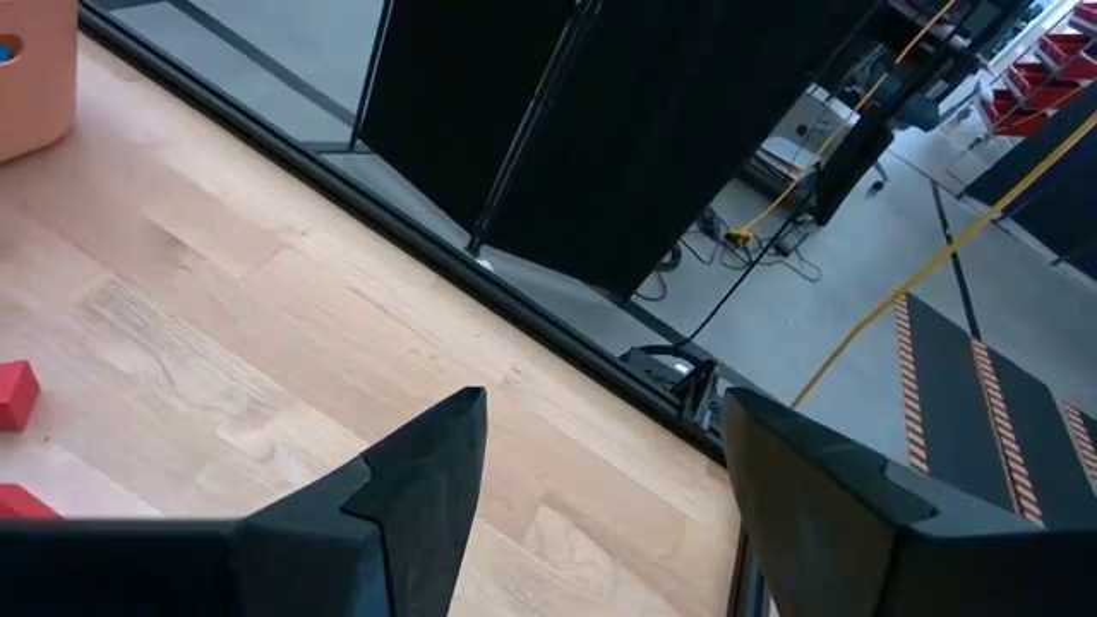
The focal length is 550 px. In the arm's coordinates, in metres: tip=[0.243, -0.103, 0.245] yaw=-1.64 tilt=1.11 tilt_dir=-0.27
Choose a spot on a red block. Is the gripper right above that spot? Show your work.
Red block: at (17, 376)
Where the gripper would land: below the picture
Gap right in the picture ≈ -0.209 m
Gap up in the picture ≈ 0.095 m
Picture right, in the arm's axes = (cos(yaw), sin(yaw)) = (cos(-1.64), sin(-1.64)) = (-0.069, -0.998)
Picture up, in the arm's axes = (-sin(yaw), cos(yaw)) = (0.998, -0.069)
Move = gap right × picture right + gap up × picture up = -0.209 × (-0.069, -0.998) + 0.095 × (0.998, -0.069) = (0.109, 0.202) m
Target = tip + move = (0.243, -0.103) + (0.109, 0.202) = (0.352, 0.099) m
Distance to move = √(0.109² + 0.202²) = 0.230 m
Lined up (within 0.02 m)? 0.230 ≥ 0.02, so no
